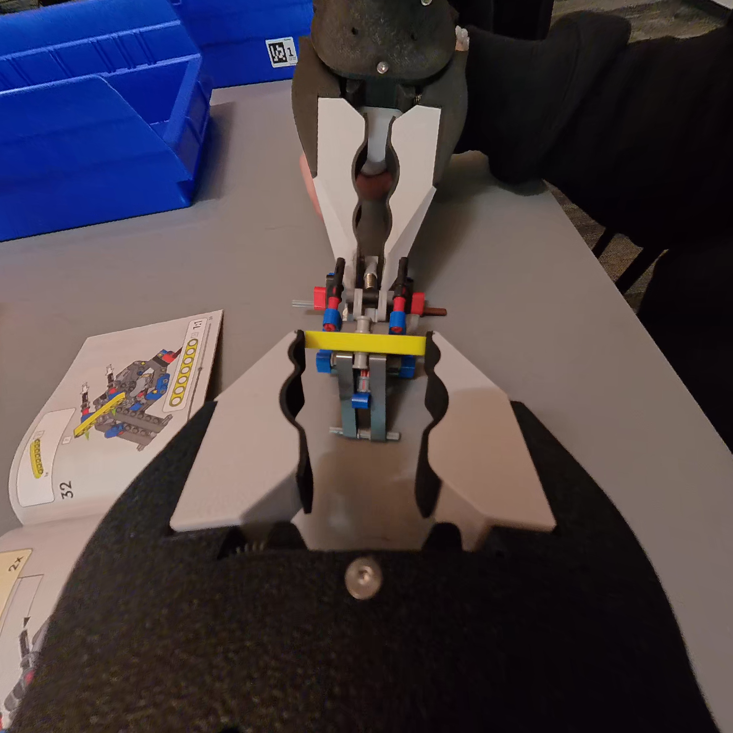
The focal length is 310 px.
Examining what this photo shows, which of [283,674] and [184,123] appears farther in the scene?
[184,123]

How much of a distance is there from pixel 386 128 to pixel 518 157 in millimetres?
124

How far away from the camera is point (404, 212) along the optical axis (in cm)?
16.3

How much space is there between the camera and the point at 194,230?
0.923ft

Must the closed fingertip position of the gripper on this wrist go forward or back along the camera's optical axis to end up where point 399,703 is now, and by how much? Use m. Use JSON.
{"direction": "back", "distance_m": 0.114}

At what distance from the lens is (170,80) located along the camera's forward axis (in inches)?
13.91

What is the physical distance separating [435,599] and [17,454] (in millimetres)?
242

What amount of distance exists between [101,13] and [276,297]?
0.372 meters

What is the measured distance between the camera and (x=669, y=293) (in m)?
0.211

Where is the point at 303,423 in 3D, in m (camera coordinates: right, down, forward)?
(-0.038, 0.034, 0.183)

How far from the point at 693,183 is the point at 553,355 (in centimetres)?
17.5

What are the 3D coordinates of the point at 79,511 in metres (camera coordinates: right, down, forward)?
(-0.157, 0.079, 0.168)

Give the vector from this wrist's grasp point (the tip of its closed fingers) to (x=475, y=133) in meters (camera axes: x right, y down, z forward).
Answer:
(0.085, -0.167, 0.088)

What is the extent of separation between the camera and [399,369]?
168mm

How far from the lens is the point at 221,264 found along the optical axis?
0.257 metres

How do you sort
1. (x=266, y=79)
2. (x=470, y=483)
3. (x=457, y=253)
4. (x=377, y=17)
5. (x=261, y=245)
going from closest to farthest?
(x=470, y=483)
(x=377, y=17)
(x=457, y=253)
(x=261, y=245)
(x=266, y=79)

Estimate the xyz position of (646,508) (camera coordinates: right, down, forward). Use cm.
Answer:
(13.2, 6.7, 14.5)

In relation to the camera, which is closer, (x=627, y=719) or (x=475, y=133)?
(x=627, y=719)

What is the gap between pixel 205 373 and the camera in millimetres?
196

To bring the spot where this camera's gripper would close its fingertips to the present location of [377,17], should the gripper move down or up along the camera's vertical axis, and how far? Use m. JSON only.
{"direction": "up", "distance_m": 0.164}

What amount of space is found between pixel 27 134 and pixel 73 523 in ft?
0.910

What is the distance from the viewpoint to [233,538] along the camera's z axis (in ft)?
0.198

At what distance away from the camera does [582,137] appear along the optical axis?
0.723 feet

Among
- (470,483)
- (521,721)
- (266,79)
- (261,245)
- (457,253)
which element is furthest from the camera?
(266,79)

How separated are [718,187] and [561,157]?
0.345 feet

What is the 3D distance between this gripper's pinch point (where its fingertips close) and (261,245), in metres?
0.168

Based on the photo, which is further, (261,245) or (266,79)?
(266,79)
